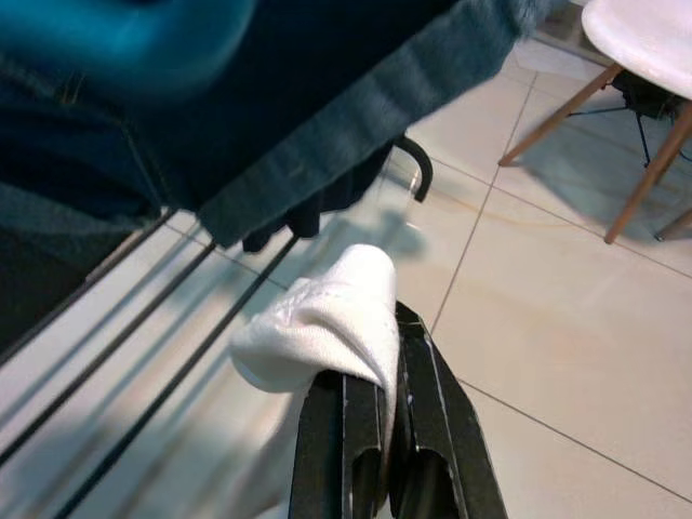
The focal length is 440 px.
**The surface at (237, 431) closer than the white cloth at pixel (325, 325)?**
No.

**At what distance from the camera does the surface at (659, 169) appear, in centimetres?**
95.0 cm.

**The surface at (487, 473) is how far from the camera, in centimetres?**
6.4 cm.

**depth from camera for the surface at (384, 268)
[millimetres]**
95 mm.

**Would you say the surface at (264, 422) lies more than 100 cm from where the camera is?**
No.

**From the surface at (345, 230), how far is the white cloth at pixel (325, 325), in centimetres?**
95.0 cm.

